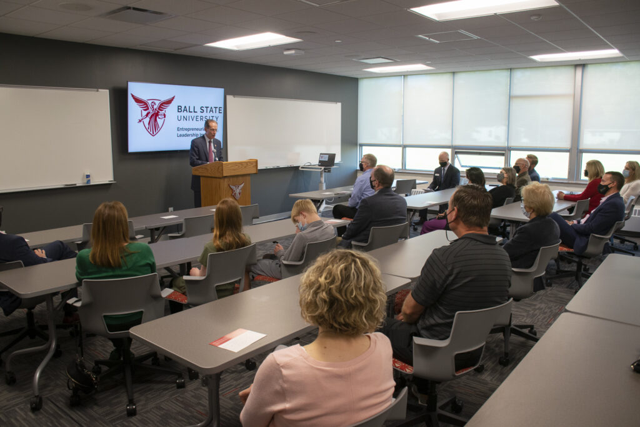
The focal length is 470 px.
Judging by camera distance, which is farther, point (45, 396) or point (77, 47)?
point (77, 47)

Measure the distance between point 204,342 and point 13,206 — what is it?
17.2 ft

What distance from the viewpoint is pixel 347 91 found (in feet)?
37.2

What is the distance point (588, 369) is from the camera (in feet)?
5.98

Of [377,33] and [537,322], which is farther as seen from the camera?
[377,33]

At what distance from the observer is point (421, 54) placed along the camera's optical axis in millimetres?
7805

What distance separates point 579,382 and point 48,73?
6.76 m

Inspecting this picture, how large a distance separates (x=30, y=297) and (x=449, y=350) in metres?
2.61

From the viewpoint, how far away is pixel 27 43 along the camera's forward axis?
5.92 m

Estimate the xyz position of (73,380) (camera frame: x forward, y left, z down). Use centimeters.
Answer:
(287, 149, 101)

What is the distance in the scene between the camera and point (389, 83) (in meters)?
11.1

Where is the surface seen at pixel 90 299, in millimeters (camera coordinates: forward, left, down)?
(2781, 1349, 503)

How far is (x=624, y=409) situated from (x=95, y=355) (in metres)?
3.50

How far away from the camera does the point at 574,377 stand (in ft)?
5.78

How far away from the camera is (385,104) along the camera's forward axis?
11281 mm

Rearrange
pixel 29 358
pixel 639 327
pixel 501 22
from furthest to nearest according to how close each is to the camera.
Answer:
pixel 501 22 → pixel 29 358 → pixel 639 327

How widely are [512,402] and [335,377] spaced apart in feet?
2.23

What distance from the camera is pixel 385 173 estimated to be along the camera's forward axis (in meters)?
4.57

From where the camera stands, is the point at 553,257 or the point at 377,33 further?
the point at 377,33

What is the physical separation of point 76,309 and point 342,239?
2.53 m

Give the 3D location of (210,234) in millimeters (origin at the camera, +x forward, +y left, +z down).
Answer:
(4473, 1036, 195)

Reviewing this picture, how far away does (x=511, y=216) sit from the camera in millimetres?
5594

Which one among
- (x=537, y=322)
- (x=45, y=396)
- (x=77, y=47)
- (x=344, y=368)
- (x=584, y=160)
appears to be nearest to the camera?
(x=344, y=368)
